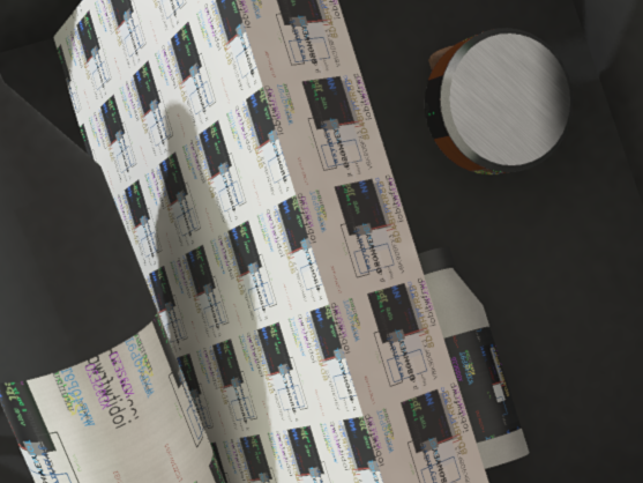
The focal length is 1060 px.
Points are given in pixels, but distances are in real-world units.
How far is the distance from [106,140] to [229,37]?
0.156m

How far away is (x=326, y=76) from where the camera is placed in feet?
1.608

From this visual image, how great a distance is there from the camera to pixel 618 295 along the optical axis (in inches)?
26.39

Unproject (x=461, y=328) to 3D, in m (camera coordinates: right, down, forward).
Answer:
(0.081, 0.051, 0.621)

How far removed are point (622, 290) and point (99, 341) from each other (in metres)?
0.343

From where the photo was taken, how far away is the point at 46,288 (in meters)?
0.481

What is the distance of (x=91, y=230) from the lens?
19.40 inches

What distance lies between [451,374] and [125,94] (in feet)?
0.782

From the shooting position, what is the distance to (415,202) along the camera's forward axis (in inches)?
26.79

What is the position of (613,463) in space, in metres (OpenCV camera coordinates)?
(0.179, 0.136, 0.654)

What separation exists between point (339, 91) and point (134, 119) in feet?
0.460

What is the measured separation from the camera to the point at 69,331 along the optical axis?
1.598 ft

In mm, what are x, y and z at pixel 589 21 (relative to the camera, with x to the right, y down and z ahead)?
(171, -140, 682)

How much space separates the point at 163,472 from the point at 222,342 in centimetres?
7.3

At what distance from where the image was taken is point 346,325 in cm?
46.4

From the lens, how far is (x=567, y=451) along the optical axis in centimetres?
65.5

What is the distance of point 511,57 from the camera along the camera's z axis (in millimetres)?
626

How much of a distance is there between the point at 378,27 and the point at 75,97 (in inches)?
7.96
